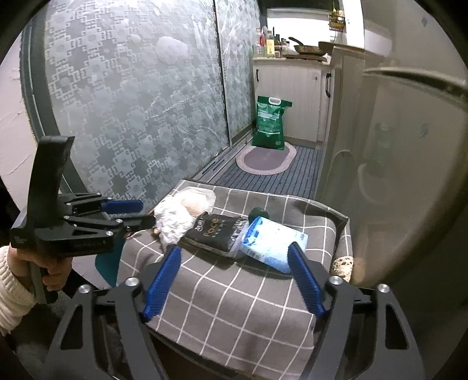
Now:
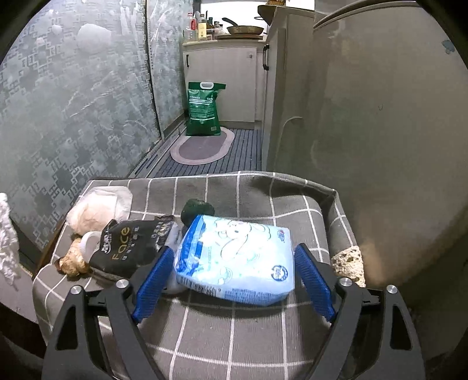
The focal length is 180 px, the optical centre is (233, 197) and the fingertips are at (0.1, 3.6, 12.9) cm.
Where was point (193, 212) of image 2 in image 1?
[256, 215]
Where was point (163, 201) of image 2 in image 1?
[237, 205]
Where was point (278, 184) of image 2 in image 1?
[311, 207]
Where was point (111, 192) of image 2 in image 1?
[201, 192]
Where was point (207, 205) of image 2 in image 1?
[265, 212]
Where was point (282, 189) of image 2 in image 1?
[314, 211]
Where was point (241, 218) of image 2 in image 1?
[284, 224]
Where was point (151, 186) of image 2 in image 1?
[230, 194]
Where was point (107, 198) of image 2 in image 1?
[199, 196]
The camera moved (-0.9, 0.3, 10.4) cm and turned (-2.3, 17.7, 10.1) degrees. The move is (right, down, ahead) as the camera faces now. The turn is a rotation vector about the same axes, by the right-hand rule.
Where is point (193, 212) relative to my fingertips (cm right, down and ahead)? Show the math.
In image 1: (256, 215)
Lens distortion: small
With the camera's turn undone = (256, 215) rotated by (2.3, -17.7, -10.1) degrees = (202, 208)
Disparity in x = 202 - 193 = 9 px, too small to triangulate
Depth: about 14.4 cm
Right of the camera = (x - centre x) * depth / focal length = (193 - 233) * 14.4 / 180 = -3.2 cm
Down from the camera = (y - centre y) * depth / focal length = (212 - 197) * 14.4 / 180 = 1.2 cm
Offset = (right, down, depth) - fingertips = (-3.2, 1.2, 14.4) - (0.1, 3.6, 12.9) = (-3.3, -2.4, 1.5) cm
Would closing now pinch that exact spot? no
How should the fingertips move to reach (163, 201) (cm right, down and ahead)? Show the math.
In image 1: (237, 205)
Lens distortion: too large to triangulate
Depth: about 17.3 cm
Right of the camera: about -7.1 cm
Down from the camera: about 0.5 cm
Offset = (right, down, depth) - fingertips = (-7.1, 0.5, 17.3) - (0.1, 3.6, 12.9) = (-7.2, -3.1, 4.4) cm
Would closing now pinch that exact spot? no
